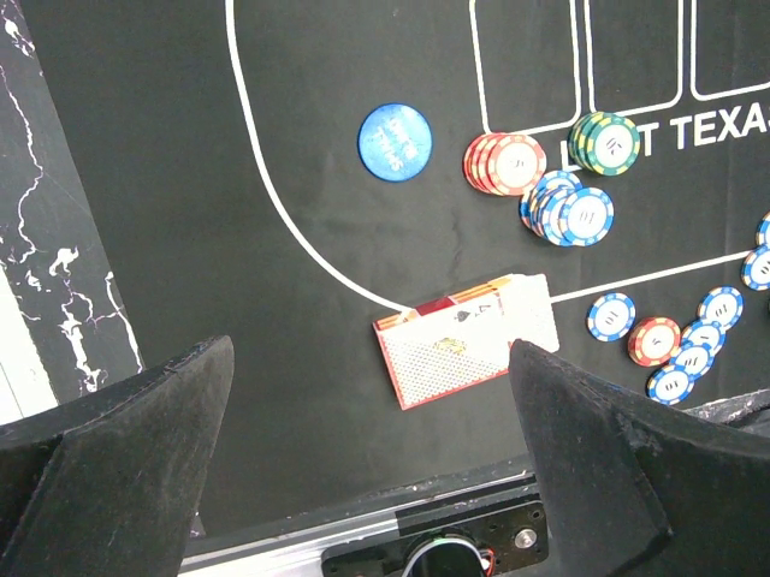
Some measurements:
In this image, is the blue disc narrower than 5 inches? Answer yes or no.
Yes.
depth of the blue disc
(in inches) Answer in a sentence.
The camera is separated from the blue disc by 12.1 inches.
Please determine how far apart the red-backed cards near (463, 349) and the blue disc near (394, 142) are. (in inches) Answer in a sentence.
The estimated distance from the blue disc to the red-backed cards is 5.9 inches.
